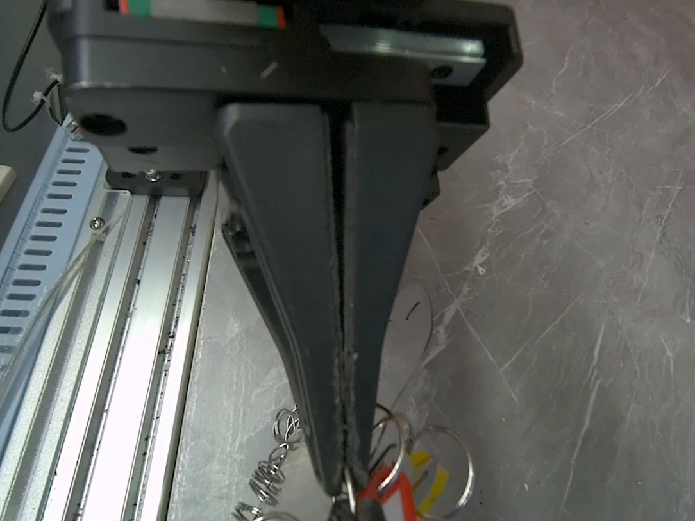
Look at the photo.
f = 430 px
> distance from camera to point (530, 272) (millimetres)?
320 mm.
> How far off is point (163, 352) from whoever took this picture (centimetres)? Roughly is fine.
27 cm.
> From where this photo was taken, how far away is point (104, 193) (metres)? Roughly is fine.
0.33 m.
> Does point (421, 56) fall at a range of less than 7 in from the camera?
Yep.
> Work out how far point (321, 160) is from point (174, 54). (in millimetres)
31 mm.
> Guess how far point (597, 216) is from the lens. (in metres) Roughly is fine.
0.35 m.
